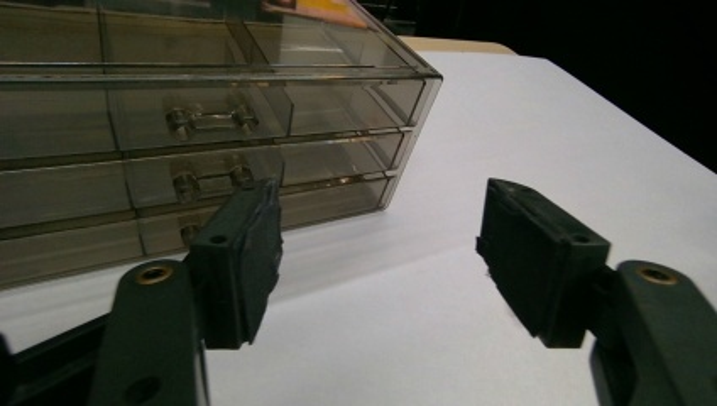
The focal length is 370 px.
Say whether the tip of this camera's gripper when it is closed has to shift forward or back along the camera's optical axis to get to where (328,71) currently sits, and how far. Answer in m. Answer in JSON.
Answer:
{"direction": "forward", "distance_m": 0.055}

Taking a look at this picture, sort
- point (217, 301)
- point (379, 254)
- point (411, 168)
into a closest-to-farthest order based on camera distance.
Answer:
point (217, 301) → point (379, 254) → point (411, 168)

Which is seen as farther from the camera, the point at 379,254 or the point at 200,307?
the point at 379,254

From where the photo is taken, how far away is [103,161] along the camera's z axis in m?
0.145

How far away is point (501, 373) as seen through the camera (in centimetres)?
19.5

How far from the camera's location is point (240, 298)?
76 mm

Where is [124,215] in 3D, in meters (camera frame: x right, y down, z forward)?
(-0.108, 0.006, 0.168)

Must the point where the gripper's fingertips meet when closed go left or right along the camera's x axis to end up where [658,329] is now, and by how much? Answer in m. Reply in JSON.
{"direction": "right", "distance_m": 0.036}

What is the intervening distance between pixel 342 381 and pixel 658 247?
1.000 ft

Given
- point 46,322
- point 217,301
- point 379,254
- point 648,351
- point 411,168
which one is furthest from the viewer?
point 411,168

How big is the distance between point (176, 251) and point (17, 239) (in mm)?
64

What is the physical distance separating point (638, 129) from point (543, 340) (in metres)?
0.552

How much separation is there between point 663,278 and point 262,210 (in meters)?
0.084

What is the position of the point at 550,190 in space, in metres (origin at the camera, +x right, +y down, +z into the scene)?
(0.174, -0.012, 0.332)

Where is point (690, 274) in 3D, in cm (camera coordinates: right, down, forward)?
(27.1, 5.8, 29.7)

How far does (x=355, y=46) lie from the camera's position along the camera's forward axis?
0.792 feet

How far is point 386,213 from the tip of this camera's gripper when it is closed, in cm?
14.5

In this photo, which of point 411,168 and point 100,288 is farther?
point 411,168

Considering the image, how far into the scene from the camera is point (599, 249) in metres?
0.072

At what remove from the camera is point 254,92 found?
15.4 centimetres

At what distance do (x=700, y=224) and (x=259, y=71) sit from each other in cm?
43.8

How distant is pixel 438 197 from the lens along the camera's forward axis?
0.929 feet

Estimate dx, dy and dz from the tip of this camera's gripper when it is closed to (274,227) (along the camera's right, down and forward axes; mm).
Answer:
(-32, 4, -14)

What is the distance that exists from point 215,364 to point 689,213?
450 mm

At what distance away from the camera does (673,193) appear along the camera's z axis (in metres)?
0.390

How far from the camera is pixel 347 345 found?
18.3cm

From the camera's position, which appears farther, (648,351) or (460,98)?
(460,98)
